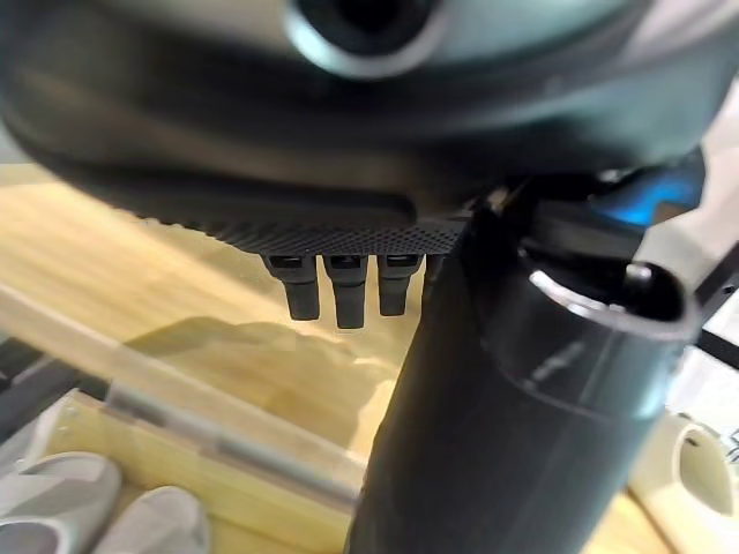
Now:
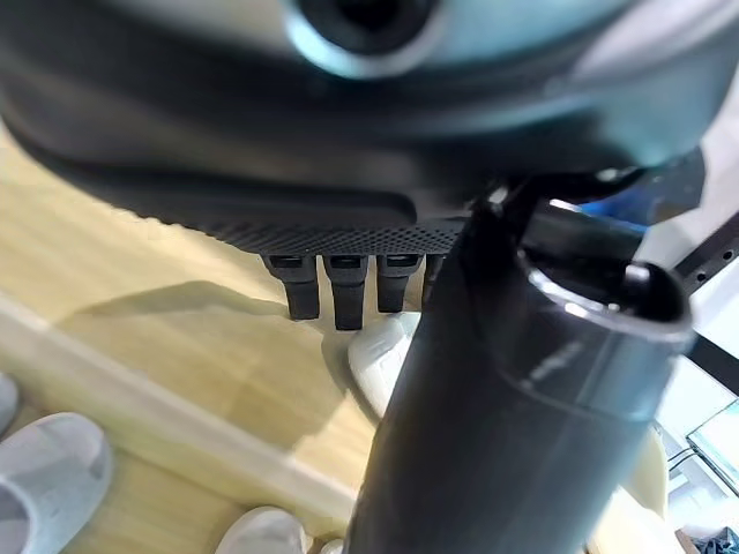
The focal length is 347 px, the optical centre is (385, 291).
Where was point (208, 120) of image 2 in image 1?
on the gripper
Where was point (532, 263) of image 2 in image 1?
on the gripper
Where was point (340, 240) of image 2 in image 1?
on the gripper
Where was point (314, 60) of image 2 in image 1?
on the gripper
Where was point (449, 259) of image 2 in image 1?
on the gripper
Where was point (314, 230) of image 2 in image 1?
on the gripper
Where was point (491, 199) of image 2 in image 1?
on the gripper
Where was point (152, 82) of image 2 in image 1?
on the gripper
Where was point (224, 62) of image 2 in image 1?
on the gripper
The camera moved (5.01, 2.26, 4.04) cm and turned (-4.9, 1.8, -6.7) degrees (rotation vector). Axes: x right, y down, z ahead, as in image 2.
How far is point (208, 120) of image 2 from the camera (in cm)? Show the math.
Match in image 1: it moves with the camera, so can't triangulate
Depth ≈ 4.8 cm
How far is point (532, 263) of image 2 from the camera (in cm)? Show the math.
Match in image 1: it moves with the camera, so can't triangulate
Depth ≈ 5.7 cm
